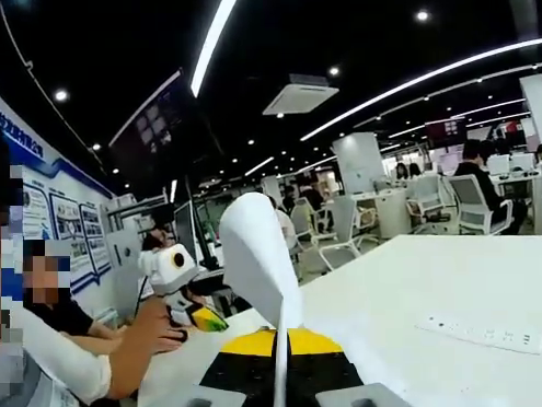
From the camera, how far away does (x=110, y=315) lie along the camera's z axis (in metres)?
1.335

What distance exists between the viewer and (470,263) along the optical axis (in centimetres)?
48.5

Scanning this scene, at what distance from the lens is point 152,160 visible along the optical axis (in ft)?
2.832

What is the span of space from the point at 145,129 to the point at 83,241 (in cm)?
293.9

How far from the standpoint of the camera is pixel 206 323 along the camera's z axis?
241mm

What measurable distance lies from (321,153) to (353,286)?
5.320 metres

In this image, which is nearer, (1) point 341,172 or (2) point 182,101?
(2) point 182,101

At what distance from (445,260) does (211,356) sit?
74.6 cm

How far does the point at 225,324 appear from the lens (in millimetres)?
236

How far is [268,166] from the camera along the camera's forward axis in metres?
5.574

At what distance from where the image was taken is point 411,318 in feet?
1.248

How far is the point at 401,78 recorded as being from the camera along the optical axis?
3.358m

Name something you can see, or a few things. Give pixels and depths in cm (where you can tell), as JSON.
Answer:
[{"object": "power strip", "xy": [481, 334]}, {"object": "white table", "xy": [423, 289], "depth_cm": 47.7}]

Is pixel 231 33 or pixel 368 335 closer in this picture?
pixel 368 335

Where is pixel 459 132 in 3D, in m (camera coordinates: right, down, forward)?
(2.285, -0.952, 2.038)

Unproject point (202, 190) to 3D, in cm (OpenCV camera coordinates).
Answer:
(-167.9, -32.6, 545.0)

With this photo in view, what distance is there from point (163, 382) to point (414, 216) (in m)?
3.686

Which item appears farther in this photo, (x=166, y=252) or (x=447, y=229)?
(x=447, y=229)
